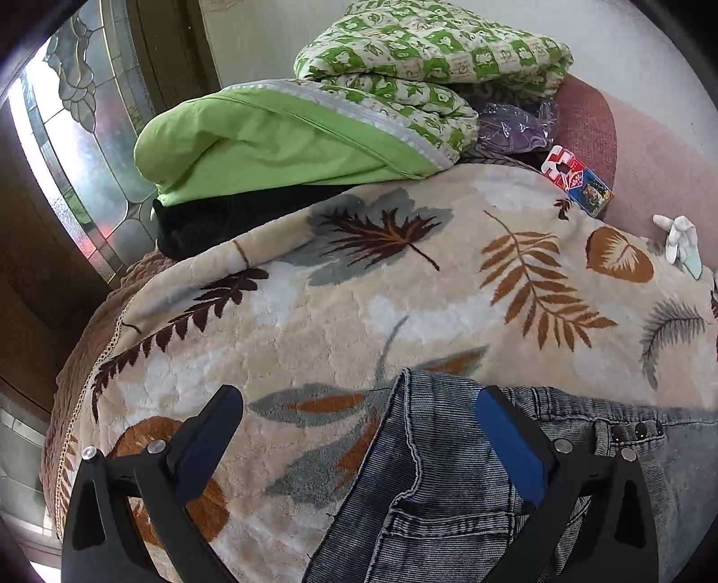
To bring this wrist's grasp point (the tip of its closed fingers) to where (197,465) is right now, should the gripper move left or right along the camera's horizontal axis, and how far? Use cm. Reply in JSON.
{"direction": "left", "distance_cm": 5.0}

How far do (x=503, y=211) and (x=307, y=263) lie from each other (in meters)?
0.223

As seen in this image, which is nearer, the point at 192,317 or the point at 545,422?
the point at 545,422

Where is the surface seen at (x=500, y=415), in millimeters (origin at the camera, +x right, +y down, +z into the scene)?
(53, 39, 87)

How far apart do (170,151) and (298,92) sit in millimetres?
156

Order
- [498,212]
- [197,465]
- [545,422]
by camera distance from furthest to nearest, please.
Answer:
1. [498,212]
2. [545,422]
3. [197,465]

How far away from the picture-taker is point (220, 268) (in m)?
0.234

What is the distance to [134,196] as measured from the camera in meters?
0.490

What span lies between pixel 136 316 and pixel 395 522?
0.283 metres

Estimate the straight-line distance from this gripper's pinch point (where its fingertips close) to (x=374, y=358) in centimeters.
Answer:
6.0

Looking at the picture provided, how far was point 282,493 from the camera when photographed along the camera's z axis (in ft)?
0.445

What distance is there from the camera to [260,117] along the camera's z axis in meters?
0.214

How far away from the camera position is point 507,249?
0.235 metres

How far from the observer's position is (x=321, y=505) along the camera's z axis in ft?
0.428

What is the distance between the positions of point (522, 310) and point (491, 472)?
13.3 cm

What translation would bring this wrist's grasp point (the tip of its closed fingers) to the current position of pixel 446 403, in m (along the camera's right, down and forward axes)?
(0.049, 0.017, 0.008)

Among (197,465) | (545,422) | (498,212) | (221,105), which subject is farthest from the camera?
(498,212)

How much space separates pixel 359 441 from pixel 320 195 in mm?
229

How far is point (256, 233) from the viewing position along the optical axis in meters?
0.240

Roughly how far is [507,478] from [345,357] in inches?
5.22

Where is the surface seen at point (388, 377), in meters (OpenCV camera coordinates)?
(0.021, 0.046, 0.179)

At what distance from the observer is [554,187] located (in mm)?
294

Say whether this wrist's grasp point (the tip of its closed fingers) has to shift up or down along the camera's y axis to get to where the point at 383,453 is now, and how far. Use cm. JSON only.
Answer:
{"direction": "down", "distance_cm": 5.0}

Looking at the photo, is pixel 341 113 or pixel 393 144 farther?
pixel 393 144

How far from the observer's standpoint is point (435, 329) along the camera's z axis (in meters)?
0.196

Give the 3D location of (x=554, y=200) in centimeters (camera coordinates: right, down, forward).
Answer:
(26.3, -14.6, 27.8)

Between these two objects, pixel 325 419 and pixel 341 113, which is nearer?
pixel 325 419
